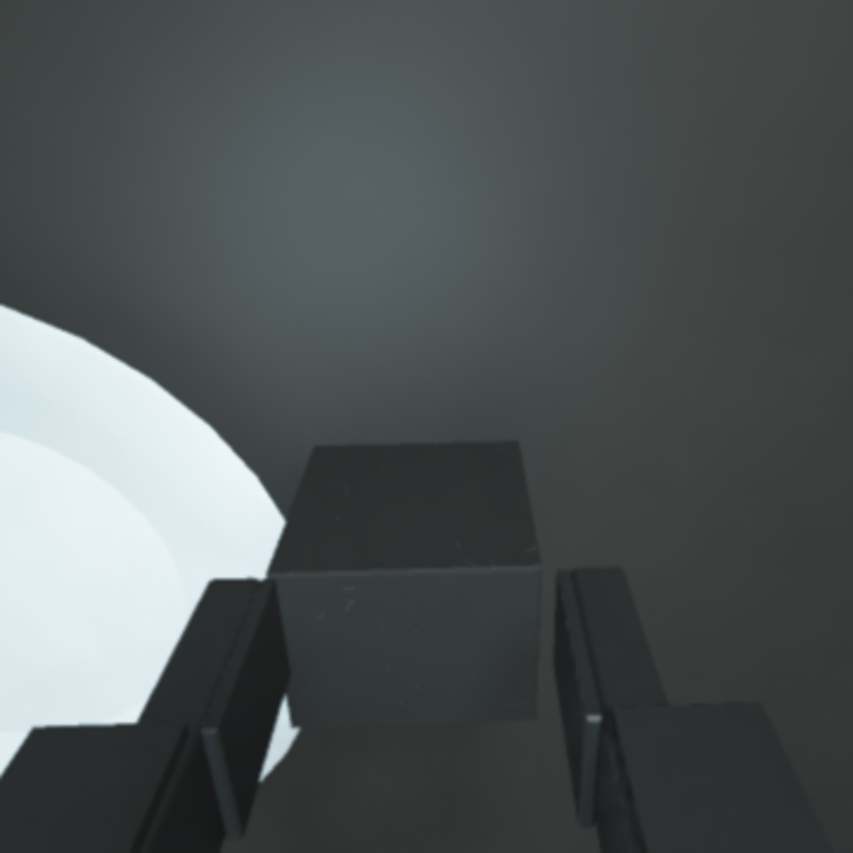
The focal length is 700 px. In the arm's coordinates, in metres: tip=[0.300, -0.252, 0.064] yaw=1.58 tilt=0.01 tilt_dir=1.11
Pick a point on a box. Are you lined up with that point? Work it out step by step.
Box: at (411, 586)
Going straight down, the gripper lands at: (434, 387)
Offset right in the picture ≈ -0.005 m
Offset up in the picture ≈ -0.024 m
Picture right, in the arm's axes = (cos(yaw), sin(yaw)) = (cos(1.58), sin(1.58)) = (-0.009, 1.000)
Picture up, in the arm's axes = (-sin(yaw), cos(yaw)) = (-1.000, -0.009)
Move = offset right · picture right + offset up · picture up = -0.005 · (-0.009, 1.000) + (-0.024) · (-1.000, -0.009) = (0.024, -0.005) m
Target = tip + move = (0.300, -0.252) + (0.024, -0.005) = (0.324, -0.257) m
Length of the move = √(0.024² + (-0.005)²) = 0.025 m
Lined up (within 0.02 m)? 0.025 ≥ 0.02, so no
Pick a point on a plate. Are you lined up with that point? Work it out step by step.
Plate: at (29, 546)
Going straight down, the gripper lands at: (434, 387)
Offset right in the picture ≈ -0.137 m
Offset up in the picture ≈ -0.052 m
Picture right, in the arm's axes = (cos(yaw), sin(yaw)) = (cos(1.58), sin(1.58)) = (-0.009, 1.000)
Picture up, in the arm's axes = (-sin(yaw), cos(yaw)) = (-1.000, -0.009)
Move = offset right · picture right + offset up · picture up = -0.137 · (-0.009, 1.000) + (-0.052) · (-1.000, -0.009) = (0.053, -0.137) m
Target = tip + move = (0.300, -0.252) + (0.053, -0.137) = (0.353, -0.389) m
Length of the move = √(0.053² + (-0.137)²) = 0.147 m
Lined up (within 0.02 m)? 0.147 ≥ 0.02, so no
